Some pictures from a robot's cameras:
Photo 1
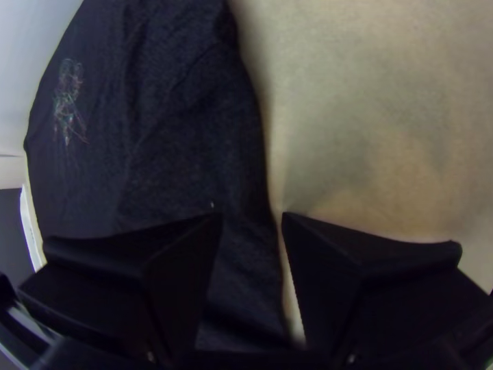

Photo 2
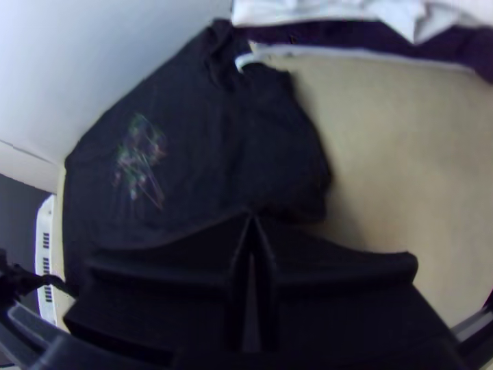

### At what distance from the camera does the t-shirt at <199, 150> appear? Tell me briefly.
Approximately 11.1 in.

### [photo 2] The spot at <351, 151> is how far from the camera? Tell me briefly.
Depth: 7.4 in.

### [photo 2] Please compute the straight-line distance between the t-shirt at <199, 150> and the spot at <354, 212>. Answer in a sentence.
I'd say 7.4 in.

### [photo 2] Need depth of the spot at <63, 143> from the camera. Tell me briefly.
Maybe 31.5 in.

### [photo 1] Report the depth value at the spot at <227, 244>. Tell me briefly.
Looks like 4.9 in.

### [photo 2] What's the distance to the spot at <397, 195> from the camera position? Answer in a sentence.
I'd estimate 6.3 in.

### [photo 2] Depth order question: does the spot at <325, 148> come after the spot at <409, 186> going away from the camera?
Yes

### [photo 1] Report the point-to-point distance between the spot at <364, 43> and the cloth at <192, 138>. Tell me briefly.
Just about 4.1 in.

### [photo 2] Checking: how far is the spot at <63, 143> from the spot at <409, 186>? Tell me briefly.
approx 45.4 in

